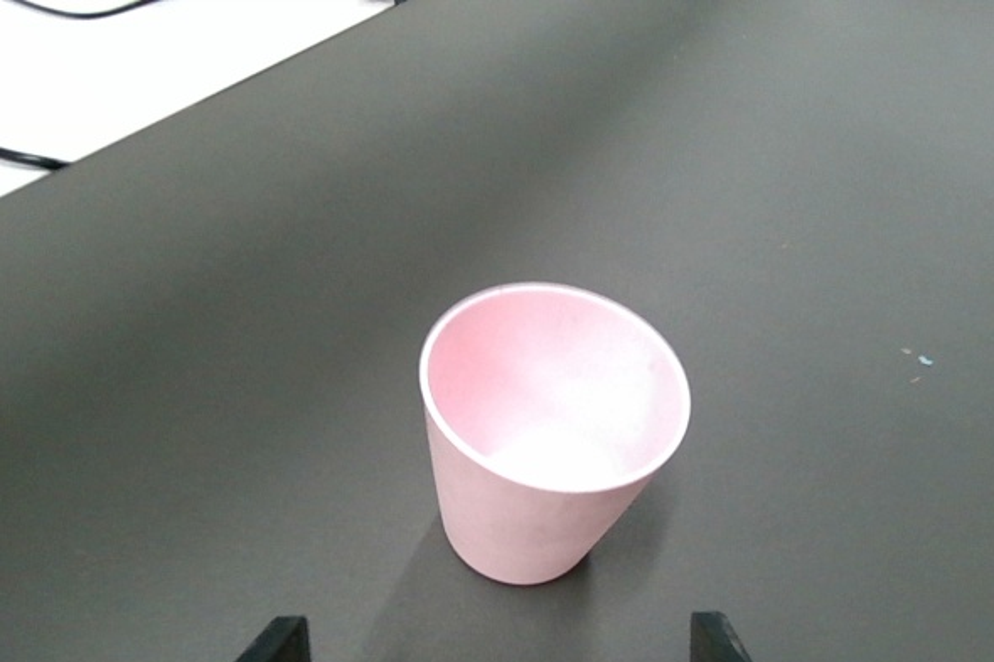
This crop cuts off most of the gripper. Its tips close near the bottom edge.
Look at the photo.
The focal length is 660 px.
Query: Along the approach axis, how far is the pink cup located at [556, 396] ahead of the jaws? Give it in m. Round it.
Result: ~0.07 m
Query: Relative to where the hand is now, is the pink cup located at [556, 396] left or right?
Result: Right
